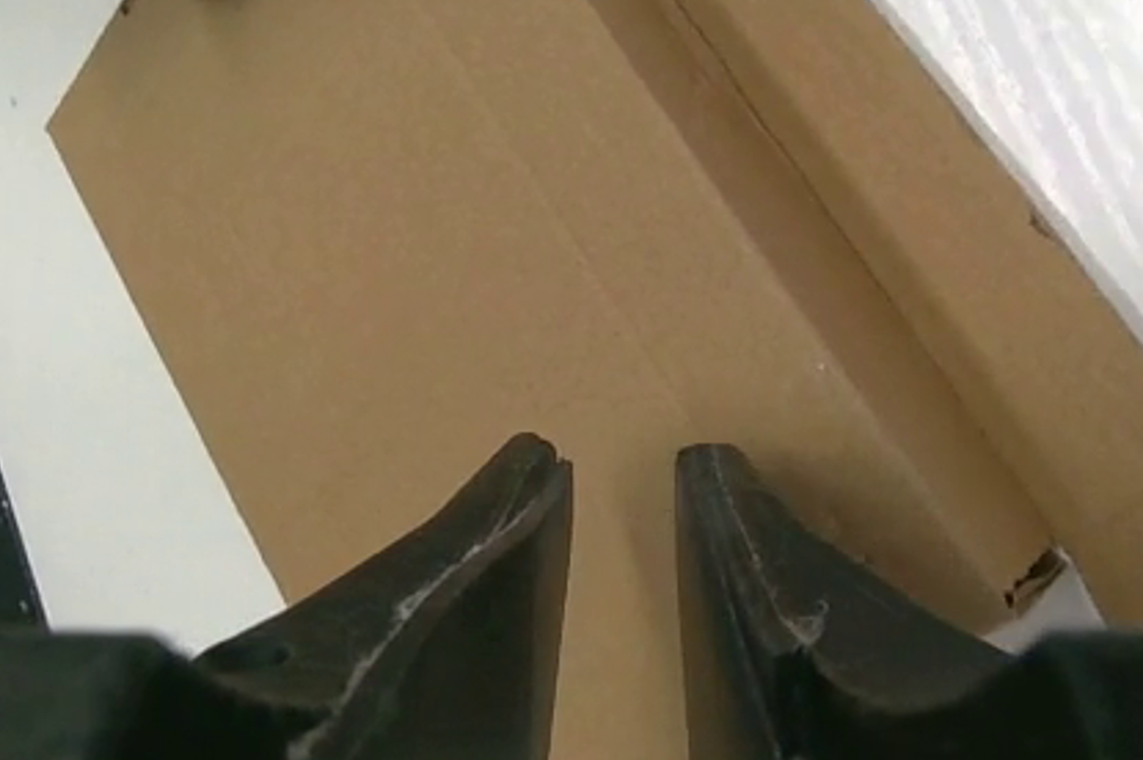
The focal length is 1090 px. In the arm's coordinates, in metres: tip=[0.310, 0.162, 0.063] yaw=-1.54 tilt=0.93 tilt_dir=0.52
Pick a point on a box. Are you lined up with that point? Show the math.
Box: at (519, 128)
Where the gripper would land if lowered straight down: (773, 410)
Gap right in the picture ≈ -0.031 m
Gap up in the picture ≈ 0.048 m
Picture right, in the arm's axes = (cos(yaw), sin(yaw)) = (cos(-1.54), sin(-1.54)) = (0.031, -1.000)
Picture up, in the arm's axes = (-sin(yaw), cos(yaw)) = (1.000, 0.031)
Move = gap right × picture right + gap up × picture up = -0.031 × (0.031, -1.000) + 0.048 × (1.000, 0.031) = (0.047, 0.032) m
Target = tip + move = (0.310, 0.162) + (0.047, 0.032) = (0.357, 0.194) m
Distance to move = √(0.047² + 0.032²) = 0.057 m
Lined up (within 0.02 m)? 0.057 ≥ 0.02, so no
